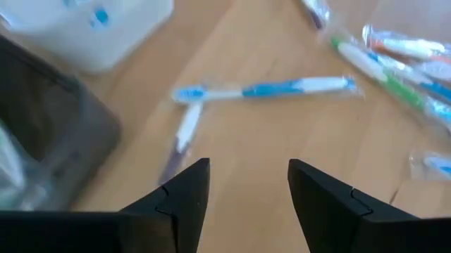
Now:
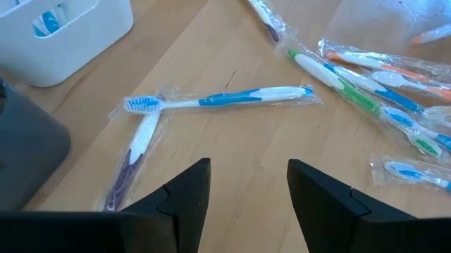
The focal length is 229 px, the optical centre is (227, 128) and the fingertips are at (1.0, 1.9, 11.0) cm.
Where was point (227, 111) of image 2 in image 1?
[268, 102]
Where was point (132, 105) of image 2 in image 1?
[179, 95]
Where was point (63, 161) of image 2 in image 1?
[116, 148]
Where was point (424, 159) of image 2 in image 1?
out of view
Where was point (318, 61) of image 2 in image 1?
[363, 51]
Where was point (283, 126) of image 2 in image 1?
[323, 119]
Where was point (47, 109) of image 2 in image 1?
[100, 97]
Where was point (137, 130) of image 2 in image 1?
[183, 119]
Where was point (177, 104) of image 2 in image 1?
[221, 94]
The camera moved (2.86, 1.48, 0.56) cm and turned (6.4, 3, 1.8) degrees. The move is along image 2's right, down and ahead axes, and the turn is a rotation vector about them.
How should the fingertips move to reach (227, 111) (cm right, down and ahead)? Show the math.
In image 1: (268, 102)
Lens distortion: small
Without the rotation = (268, 102) rotated by (-6.4, -3, -1.8) degrees = (255, 127)
Parallax in x = 255 - 227 = 28 px
Pixels from centre = 255 - 227 = 28 px
Depth = (focal length * move right - pixels from centre * move ahead) / parallax = (229 * 2.86 - 28 * 0.56) / 28 = (654.94 - 15.68) / 28 = 639.26 / 28 = 22.8 cm
Right of the camera = (x - centre x) * depth / focal length = (227 - 227) * 22.8 / 229 = 0.0 cm
Down from the camera = (y - centre y) * depth / focal length = (111 - 128) * 22.8 / 229 = -1.7 cm
From the fingertips = (right, down, depth) - fingertips = (0.0, -1.7, 22.8) - (1.0, 1.9, 11.0) = (-1.0, -3.6, 11.8) cm
Between the fingers? no
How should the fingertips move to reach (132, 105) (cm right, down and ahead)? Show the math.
In image 1: (179, 95)
Lens distortion: small
Without the rotation = (179, 95) rotated by (-6.4, -3, -1.8) degrees = (166, 122)
Parallax in x = 166 - 132 = 34 px
Pixels from centre = 166 - 227 = -61 px
Depth = (focal length * move right - pixels from centre * move ahead) / parallax = (229 * 2.86 - (-61) * 0.56) / 34 = (654.94 - (-34.16)) / 34 = 689.1 / 34 = 20.3 cm
Right of the camera = (x - centre x) * depth / focal length = (132 - 227) * 20.3 / 229 = -8.4 cm
Down from the camera = (y - centre y) * depth / focal length = (105 - 128) * 20.3 / 229 = -2.0 cm
From the fingertips = (right, down, depth) - fingertips = (-8.4, -2.0, 20.3) - (1.0, 1.9, 11.0) = (-9.4, -3.9, 9.3) cm
Between the fingers? no
